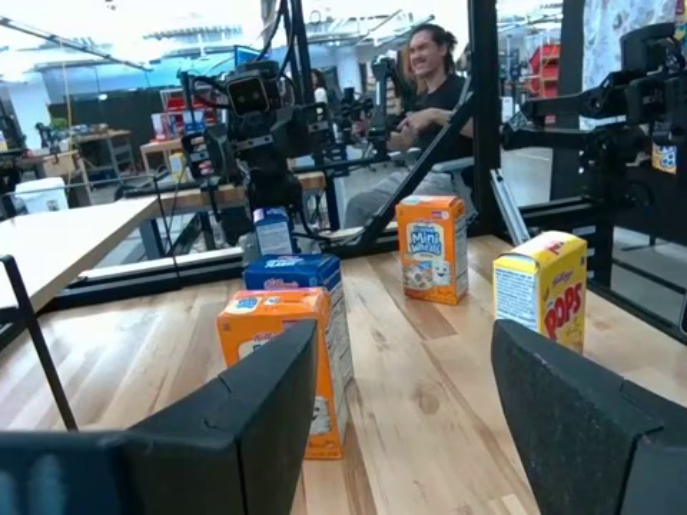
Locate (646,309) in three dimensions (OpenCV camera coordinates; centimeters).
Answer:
(32.5, 5.6, 47.7)

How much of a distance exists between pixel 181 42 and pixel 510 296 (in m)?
3.863

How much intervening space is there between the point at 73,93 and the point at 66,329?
3.841 m

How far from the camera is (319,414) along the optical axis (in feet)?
1.090

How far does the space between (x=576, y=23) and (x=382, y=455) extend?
12.208 feet

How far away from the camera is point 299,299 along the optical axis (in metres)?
0.323

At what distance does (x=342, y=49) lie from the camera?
368.0 cm

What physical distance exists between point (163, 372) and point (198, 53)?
362.6cm

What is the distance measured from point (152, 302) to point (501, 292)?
0.540 meters

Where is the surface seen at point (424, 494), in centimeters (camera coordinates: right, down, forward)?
(5.4, 15.7, 30.1)

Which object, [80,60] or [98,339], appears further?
[80,60]

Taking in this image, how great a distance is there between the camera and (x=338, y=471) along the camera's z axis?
332 millimetres

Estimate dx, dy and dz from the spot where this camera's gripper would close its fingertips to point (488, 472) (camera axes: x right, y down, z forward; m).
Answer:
(0.083, 0.128, 0.201)

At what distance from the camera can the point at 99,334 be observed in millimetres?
623

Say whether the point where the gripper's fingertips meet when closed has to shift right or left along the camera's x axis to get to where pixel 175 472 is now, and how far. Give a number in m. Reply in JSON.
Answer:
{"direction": "left", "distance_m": 0.032}

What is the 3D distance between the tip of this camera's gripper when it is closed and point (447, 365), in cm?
35.1

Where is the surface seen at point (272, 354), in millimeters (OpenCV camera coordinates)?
(-13, 18, 85)

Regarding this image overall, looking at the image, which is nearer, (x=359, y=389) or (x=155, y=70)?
(x=359, y=389)

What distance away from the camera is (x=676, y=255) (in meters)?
2.491

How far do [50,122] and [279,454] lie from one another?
4.602m

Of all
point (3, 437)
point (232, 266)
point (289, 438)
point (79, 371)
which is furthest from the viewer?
point (232, 266)

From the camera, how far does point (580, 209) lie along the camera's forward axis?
32.33 inches

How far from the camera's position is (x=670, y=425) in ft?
0.189

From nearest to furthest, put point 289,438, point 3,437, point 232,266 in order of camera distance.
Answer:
point 3,437 → point 289,438 → point 232,266

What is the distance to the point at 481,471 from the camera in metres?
0.312

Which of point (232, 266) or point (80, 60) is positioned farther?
point (80, 60)

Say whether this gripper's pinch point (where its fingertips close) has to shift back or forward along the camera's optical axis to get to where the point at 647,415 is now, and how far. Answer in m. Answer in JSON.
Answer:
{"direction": "back", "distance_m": 0.048}
